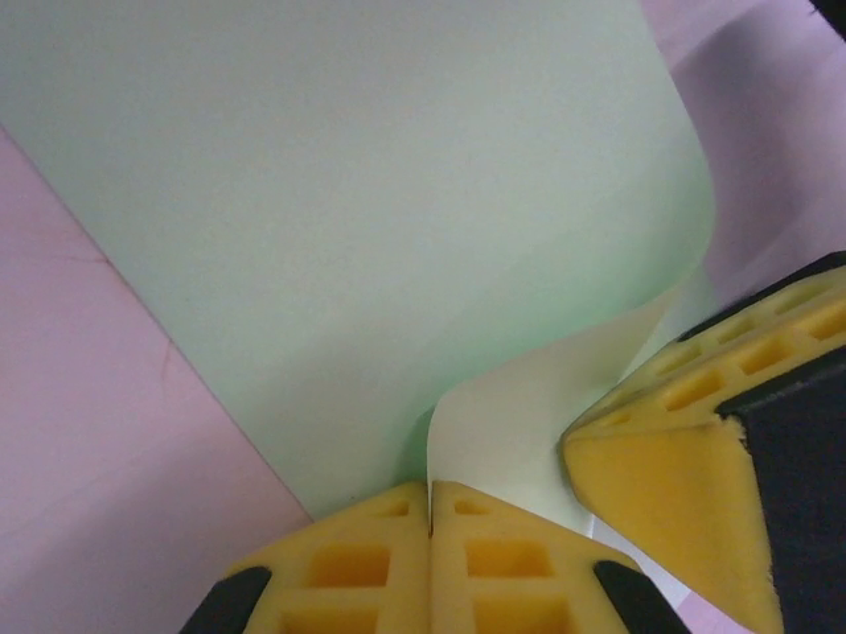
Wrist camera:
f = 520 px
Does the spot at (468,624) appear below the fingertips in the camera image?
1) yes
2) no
1
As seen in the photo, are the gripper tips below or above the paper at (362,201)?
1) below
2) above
1
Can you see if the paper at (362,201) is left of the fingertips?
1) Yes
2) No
1
